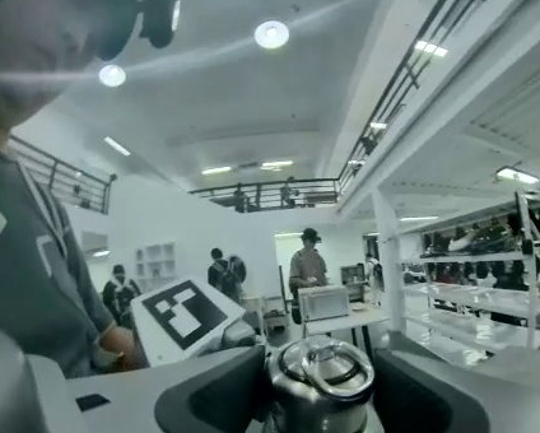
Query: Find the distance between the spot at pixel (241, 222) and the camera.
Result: The spot at pixel (241, 222) sits about 160.4 inches away.
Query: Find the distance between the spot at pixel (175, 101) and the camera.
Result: The spot at pixel (175, 101) sits about 185.0 inches away.
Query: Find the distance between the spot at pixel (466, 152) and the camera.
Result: The spot at pixel (466, 152) sits about 72.6 inches away.
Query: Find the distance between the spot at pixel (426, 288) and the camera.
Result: The spot at pixel (426, 288) sits about 73.9 inches away.
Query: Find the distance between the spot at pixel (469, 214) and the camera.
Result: The spot at pixel (469, 214) sits about 46.9 inches away.
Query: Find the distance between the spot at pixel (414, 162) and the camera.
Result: The spot at pixel (414, 162) sits about 77.2 inches away.
